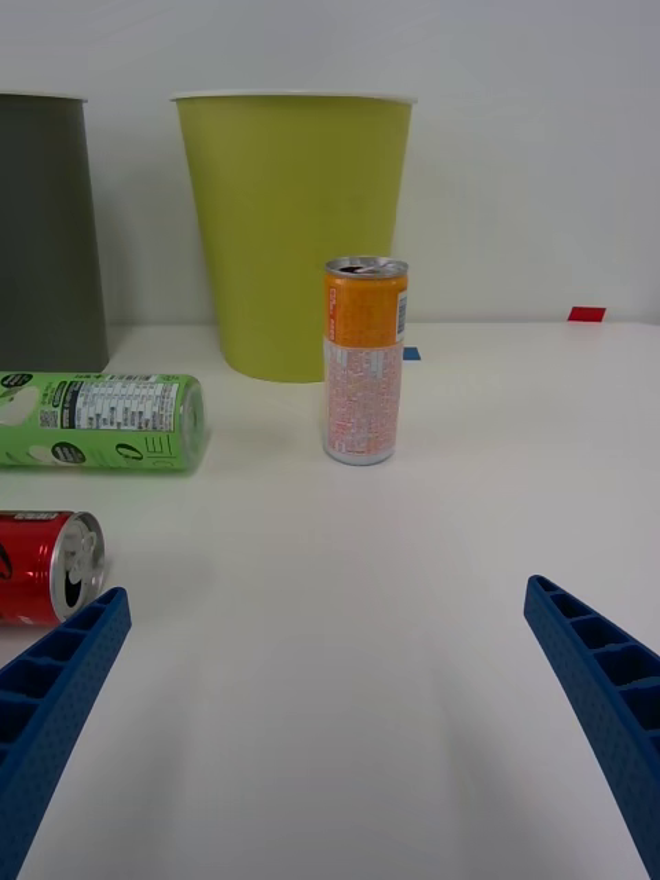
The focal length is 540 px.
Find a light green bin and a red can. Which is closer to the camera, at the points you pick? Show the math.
Light green bin: pixel (297, 234), depth ≈ 42.5 cm
Red can: pixel (50, 565), depth ≈ 22.9 cm
Depths: 22.9 < 42.5
Closer: red can
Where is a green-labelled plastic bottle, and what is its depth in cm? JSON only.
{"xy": [103, 420], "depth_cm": 33.6}
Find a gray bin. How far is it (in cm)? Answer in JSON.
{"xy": [50, 234], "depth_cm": 42.9}
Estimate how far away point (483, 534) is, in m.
0.318
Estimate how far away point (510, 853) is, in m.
0.178
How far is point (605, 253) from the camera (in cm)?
63.0
